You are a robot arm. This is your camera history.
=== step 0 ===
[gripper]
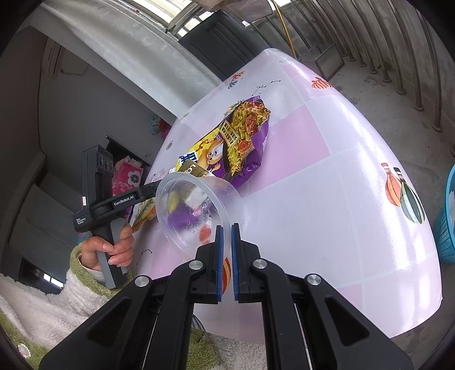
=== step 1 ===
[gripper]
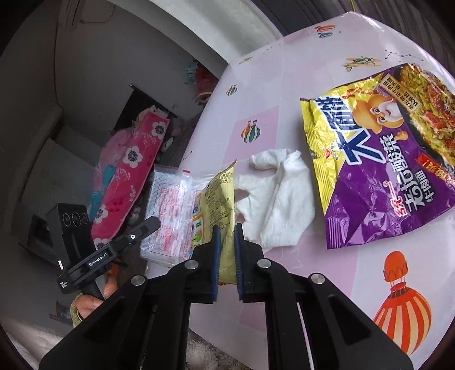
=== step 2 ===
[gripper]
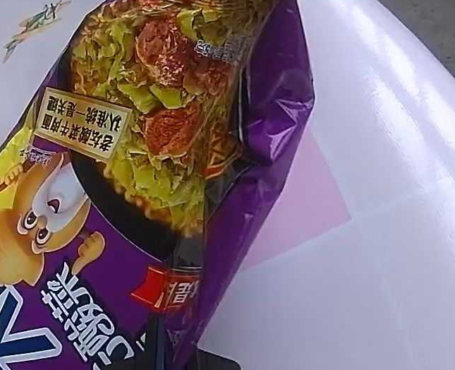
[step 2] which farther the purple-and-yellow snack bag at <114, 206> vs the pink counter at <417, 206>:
purple-and-yellow snack bag
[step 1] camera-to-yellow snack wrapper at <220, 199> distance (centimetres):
14.1
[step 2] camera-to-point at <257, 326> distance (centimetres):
11.6
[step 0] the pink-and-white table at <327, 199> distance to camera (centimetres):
11.7
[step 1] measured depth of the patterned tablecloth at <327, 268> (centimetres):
11.0
